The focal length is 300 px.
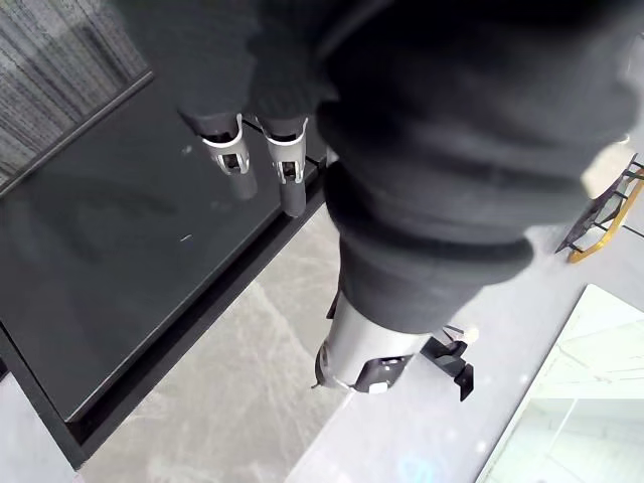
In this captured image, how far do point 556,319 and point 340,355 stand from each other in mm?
832

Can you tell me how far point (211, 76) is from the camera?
7.9 cm

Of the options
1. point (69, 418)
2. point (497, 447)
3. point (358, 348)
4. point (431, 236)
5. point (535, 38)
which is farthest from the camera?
point (497, 447)

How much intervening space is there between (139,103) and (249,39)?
0.439 m

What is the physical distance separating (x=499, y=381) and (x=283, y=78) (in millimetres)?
794

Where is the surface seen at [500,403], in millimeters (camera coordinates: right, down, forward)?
(371, 329, 662)

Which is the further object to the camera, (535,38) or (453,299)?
(453,299)

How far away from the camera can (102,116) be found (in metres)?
0.397

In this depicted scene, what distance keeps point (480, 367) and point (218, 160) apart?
29.06 inches

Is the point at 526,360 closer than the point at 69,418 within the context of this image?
No

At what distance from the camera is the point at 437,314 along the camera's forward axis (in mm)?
75

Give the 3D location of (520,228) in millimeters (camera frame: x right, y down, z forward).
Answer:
(38, -5, 61)

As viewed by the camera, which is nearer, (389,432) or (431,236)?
(431,236)

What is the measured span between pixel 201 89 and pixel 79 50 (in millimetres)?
738

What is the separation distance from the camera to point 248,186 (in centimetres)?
17.3

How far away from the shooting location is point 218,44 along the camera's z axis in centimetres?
6.8

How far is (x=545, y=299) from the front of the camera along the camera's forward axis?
2.437 ft

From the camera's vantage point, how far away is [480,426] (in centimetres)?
64.5

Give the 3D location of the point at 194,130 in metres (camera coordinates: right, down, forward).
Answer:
(-0.053, -0.048, 0.120)

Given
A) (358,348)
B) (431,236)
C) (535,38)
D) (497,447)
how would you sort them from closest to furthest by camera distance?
(535,38) < (431,236) < (358,348) < (497,447)

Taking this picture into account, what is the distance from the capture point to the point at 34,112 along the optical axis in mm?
574

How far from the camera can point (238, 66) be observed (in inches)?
2.87
